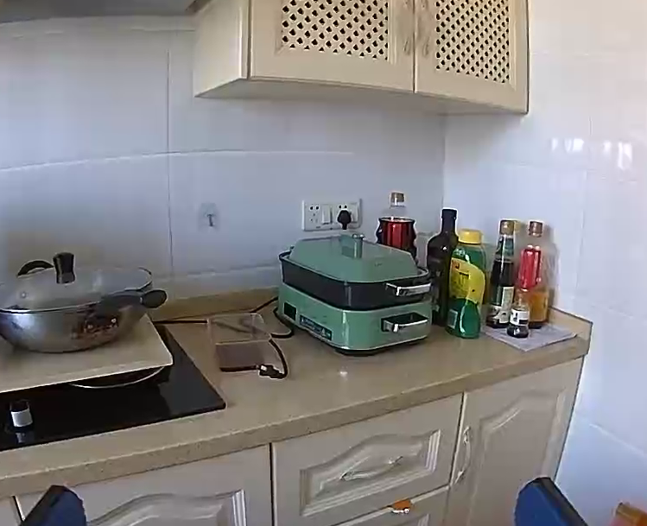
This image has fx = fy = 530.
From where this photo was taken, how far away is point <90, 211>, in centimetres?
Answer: Approximately 114.4 cm.
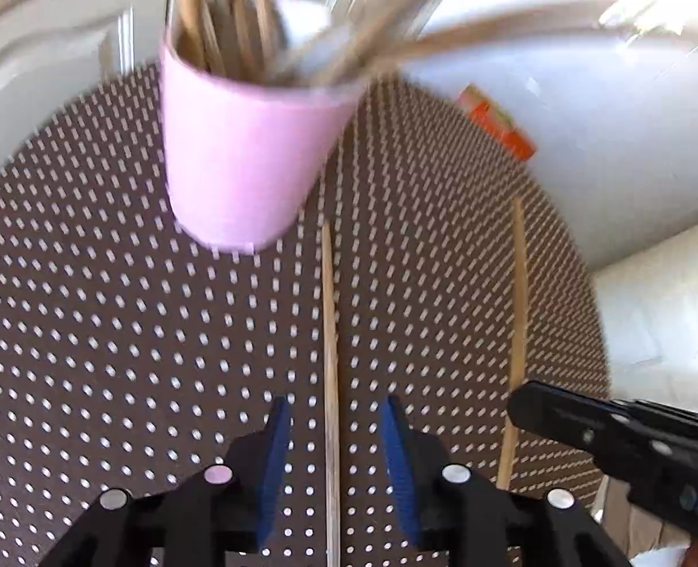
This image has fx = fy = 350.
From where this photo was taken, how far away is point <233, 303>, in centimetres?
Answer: Approximately 18.1 cm.
